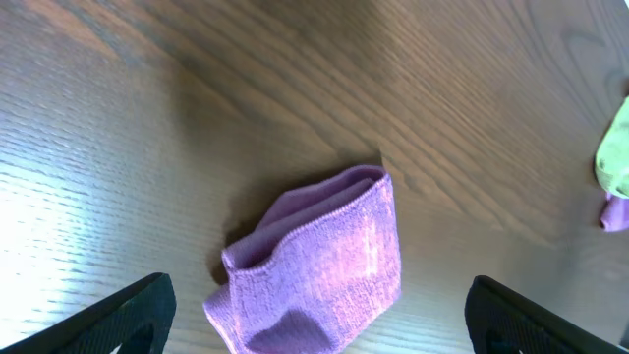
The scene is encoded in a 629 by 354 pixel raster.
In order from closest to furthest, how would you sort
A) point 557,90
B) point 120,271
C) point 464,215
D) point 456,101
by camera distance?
point 120,271 → point 456,101 → point 464,215 → point 557,90

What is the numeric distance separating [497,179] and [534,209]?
4.21 inches

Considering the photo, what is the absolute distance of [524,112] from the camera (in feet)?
1.22

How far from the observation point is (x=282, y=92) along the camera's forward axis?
0.745ft

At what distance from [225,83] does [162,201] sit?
0.09 metres

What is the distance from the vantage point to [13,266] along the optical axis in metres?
0.18

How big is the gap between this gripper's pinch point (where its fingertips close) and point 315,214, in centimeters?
12.6

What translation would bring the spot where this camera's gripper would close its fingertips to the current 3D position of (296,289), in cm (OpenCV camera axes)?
(-1.4, 4.6, 13.3)

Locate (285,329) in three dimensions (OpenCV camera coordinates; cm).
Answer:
(-2.3, 11.2, 23.3)

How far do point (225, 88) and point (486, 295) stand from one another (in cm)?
18.5

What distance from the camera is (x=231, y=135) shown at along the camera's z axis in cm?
21.7

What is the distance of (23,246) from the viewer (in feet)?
0.58

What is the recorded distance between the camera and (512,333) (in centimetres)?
7.3

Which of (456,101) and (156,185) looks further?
(456,101)

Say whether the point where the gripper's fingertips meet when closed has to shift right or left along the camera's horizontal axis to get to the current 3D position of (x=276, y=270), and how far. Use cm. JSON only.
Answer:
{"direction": "left", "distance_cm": 2.4}

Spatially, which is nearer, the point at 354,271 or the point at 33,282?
the point at 33,282

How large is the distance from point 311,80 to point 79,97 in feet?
0.47

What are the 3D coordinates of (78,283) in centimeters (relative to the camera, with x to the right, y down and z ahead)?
(-14.5, 6.5, 19.2)

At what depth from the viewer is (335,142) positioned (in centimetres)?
25.7

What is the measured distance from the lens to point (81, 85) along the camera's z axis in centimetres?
17.2

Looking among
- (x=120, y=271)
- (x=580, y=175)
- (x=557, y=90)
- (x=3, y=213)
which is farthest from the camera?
(x=580, y=175)

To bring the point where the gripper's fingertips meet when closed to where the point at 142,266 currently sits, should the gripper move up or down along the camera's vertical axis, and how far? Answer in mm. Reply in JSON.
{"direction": "down", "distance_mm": 25}

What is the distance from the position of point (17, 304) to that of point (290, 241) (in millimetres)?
159

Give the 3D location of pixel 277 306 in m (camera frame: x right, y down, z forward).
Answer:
(-0.026, 0.086, 0.213)

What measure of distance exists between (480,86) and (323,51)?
185mm

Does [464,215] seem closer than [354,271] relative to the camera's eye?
No

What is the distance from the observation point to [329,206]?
0.741 feet
